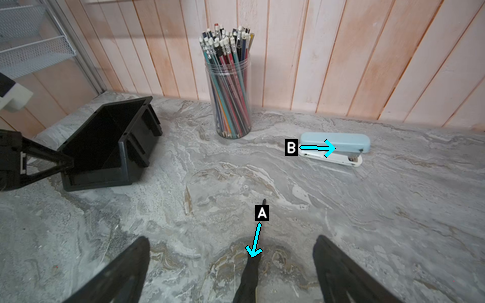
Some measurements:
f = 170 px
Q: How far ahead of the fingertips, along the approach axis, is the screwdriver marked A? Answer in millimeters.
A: The axial distance from the jaws to the screwdriver marked A is 68 millimeters.
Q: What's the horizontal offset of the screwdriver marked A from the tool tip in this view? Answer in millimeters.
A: The lateral shift required before the jaws line up with the screwdriver marked A is 29 millimeters to the right.
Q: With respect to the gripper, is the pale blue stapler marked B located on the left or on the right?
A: Measured against the claw, the pale blue stapler marked B lies right.
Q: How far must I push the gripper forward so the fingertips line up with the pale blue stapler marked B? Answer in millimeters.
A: The gripper's remaining advance to be level with the pale blue stapler marked B is 196 millimeters.
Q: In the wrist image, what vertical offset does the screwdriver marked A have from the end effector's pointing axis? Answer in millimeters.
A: In the end effector frame, the vertical misalignment between the approach axis and the screwdriver marked A is 116 millimeters down.
